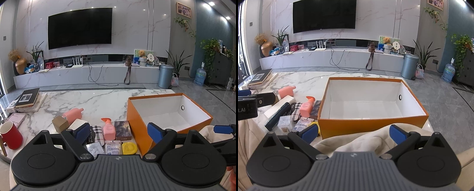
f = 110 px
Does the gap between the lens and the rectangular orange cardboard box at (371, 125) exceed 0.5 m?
no
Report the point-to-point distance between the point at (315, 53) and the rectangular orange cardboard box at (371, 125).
Estimated: 1.85 m.
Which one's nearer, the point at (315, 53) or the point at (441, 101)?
The point at (441, 101) sits closer.
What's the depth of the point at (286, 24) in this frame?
About 1.52 m.
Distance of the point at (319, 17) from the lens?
The point at (319, 17) sits about 1.45 m away.
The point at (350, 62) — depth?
1.80 m, roughly.
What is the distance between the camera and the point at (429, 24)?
Estimated at 1.39 m.
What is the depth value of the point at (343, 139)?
It's about 0.22 m away.
